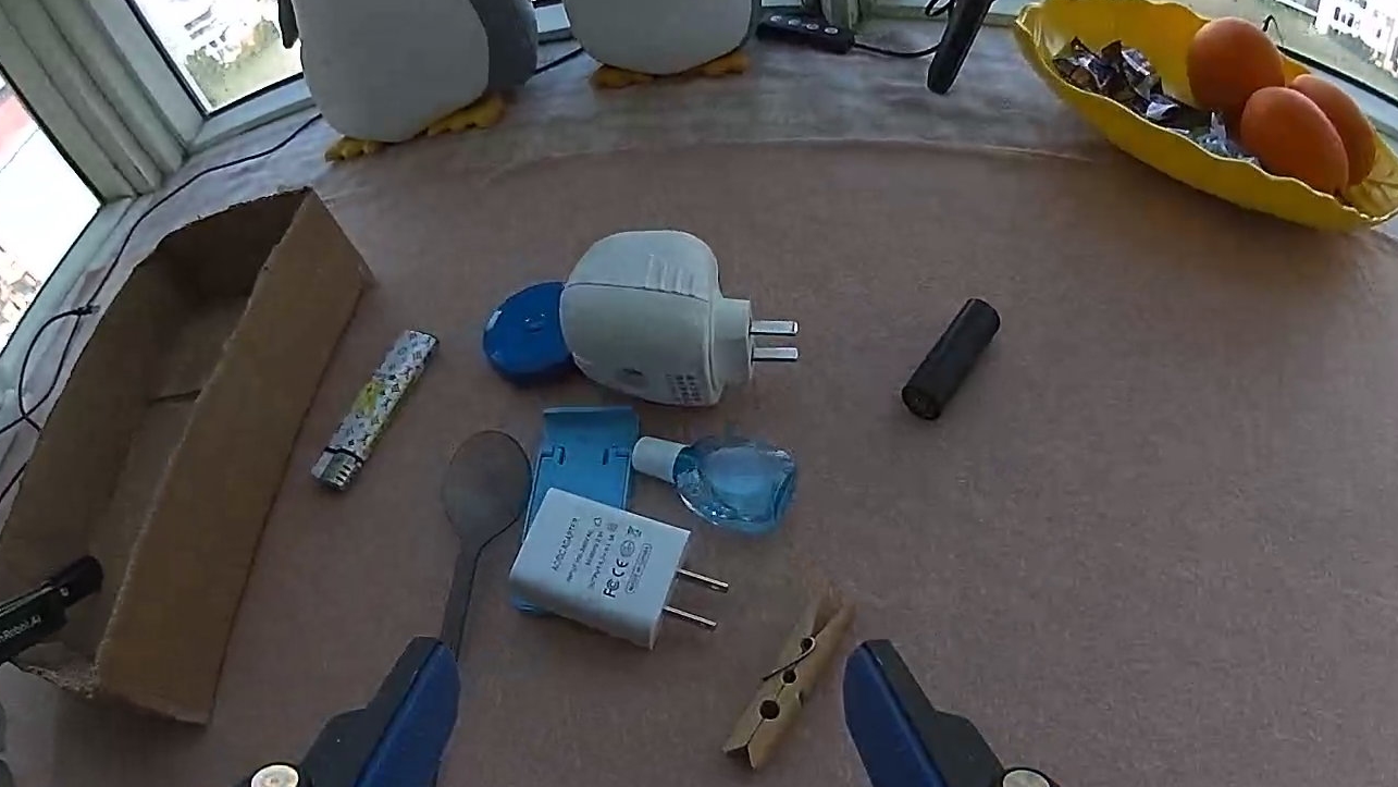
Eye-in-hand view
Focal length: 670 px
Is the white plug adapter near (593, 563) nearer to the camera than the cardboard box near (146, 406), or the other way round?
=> the white plug adapter
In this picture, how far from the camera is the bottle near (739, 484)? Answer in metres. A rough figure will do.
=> 0.21 metres
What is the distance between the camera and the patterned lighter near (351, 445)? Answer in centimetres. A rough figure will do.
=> 27 centimetres
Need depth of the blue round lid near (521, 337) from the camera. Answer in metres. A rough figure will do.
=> 0.27 metres
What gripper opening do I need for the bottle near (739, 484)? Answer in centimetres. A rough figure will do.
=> 3 centimetres
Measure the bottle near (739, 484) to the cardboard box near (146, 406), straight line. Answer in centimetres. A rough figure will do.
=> 37 centimetres
